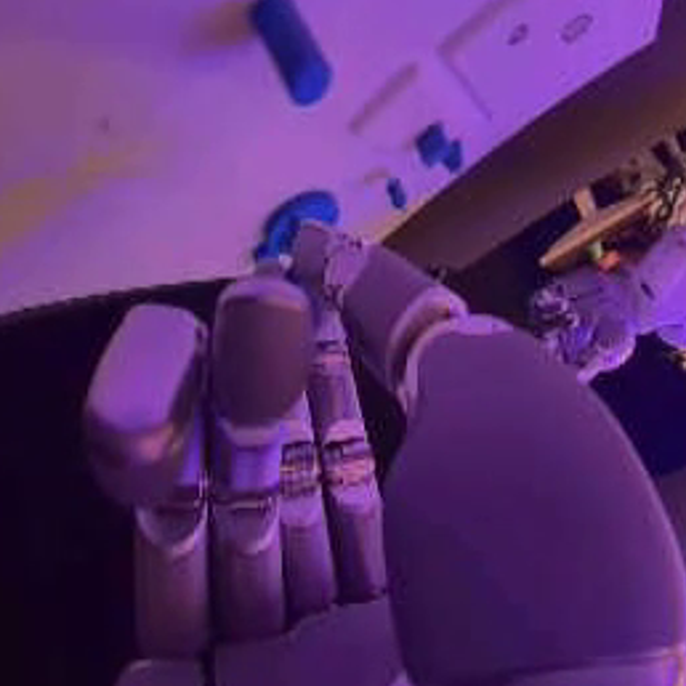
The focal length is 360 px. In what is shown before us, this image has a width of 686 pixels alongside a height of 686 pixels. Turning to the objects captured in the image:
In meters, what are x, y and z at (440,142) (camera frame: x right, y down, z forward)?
(0.063, -0.112, 0.231)

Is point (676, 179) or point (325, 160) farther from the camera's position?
point (676, 179)

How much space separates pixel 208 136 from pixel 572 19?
0.22 metres

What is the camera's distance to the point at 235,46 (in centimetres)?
12.9

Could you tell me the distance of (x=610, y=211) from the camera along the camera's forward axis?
1293mm

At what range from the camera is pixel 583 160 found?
0.44 meters

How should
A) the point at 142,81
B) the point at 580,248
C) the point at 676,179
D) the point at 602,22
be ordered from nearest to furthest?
the point at 142,81
the point at 602,22
the point at 676,179
the point at 580,248

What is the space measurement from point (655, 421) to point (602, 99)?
9.179ft

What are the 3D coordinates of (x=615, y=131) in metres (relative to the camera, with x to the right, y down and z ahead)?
(0.360, -0.247, 0.377)

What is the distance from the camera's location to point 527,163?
38.0cm

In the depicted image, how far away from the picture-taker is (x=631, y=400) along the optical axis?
6.992ft

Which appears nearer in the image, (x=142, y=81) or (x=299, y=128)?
(x=142, y=81)

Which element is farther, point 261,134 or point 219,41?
point 261,134

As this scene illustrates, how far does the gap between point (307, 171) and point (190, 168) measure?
0.264 ft

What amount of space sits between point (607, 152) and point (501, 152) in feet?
0.93

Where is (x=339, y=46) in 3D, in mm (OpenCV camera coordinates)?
(-5, -113, 154)

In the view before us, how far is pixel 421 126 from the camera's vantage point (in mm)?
236

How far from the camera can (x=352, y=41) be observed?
15.4cm

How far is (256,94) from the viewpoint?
15.8 cm

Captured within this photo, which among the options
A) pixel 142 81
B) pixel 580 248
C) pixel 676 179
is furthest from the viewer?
pixel 580 248

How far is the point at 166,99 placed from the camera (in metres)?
0.13

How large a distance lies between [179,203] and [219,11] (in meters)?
0.10

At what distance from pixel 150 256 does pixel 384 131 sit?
0.17 meters
